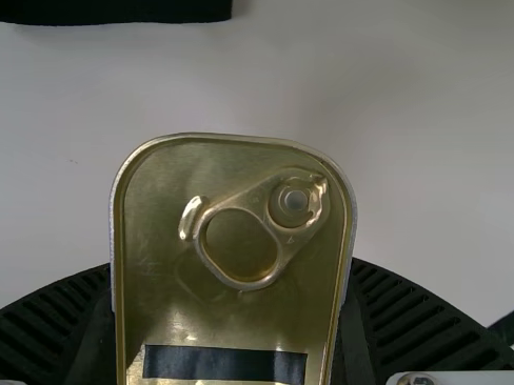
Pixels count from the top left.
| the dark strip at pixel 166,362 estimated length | 3.8 centimeters |
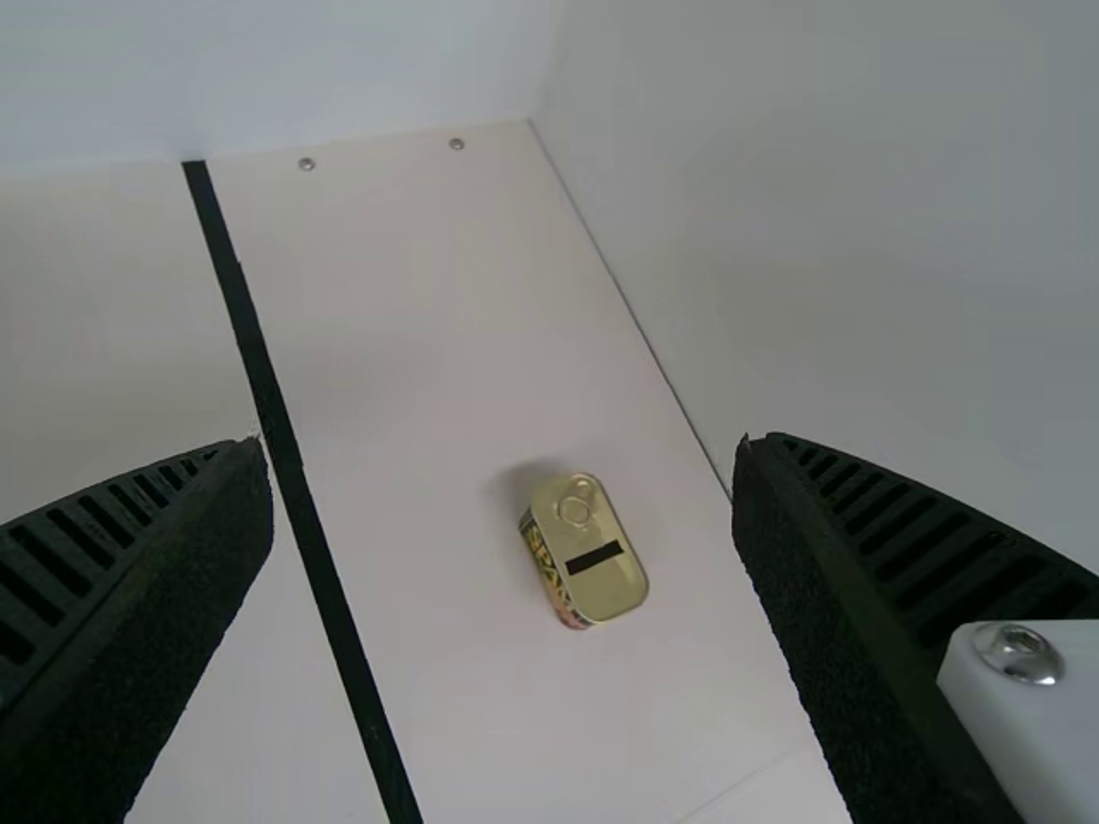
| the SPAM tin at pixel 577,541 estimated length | 9.9 centimeters |
